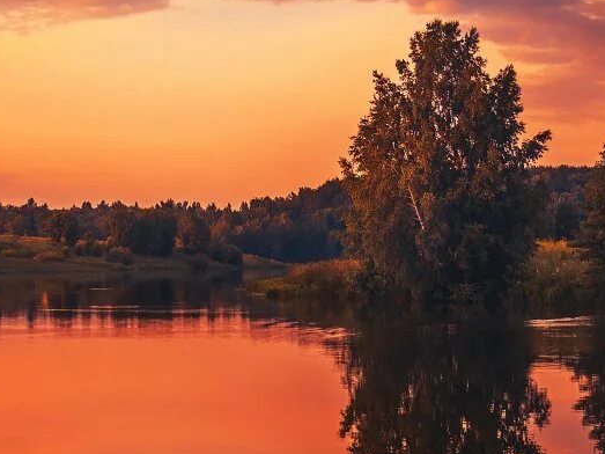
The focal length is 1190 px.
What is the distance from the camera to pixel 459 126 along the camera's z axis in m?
76.0

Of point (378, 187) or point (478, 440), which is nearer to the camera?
point (478, 440)

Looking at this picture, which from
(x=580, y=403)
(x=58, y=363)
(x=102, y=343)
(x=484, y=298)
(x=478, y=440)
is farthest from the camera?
(x=484, y=298)

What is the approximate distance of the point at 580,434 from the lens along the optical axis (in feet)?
77.3

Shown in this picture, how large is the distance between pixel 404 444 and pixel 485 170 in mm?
52104

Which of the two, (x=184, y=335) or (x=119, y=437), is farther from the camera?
(x=184, y=335)

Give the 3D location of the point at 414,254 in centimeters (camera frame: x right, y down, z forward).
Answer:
(709, 173, 7500)

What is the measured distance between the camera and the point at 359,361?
39.4 metres

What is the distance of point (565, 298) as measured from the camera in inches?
2819

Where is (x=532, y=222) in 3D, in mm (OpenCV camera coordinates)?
(14446, -243, 74600)

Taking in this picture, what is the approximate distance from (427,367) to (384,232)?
38154 mm

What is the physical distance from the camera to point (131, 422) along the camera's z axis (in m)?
25.7

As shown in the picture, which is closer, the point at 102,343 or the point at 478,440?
the point at 478,440

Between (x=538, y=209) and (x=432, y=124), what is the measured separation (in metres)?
8.70

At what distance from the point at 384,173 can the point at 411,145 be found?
104 inches

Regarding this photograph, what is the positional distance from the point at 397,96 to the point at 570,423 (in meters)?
55.5

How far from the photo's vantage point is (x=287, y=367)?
37.7 metres

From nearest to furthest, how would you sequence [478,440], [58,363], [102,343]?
[478,440], [58,363], [102,343]

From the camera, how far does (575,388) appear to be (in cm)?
3125

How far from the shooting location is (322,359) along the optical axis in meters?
40.5

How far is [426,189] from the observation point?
73809 millimetres

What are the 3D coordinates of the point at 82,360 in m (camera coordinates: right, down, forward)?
(-7.42, 4.51, 39.90)

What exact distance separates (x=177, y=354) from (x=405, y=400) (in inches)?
601
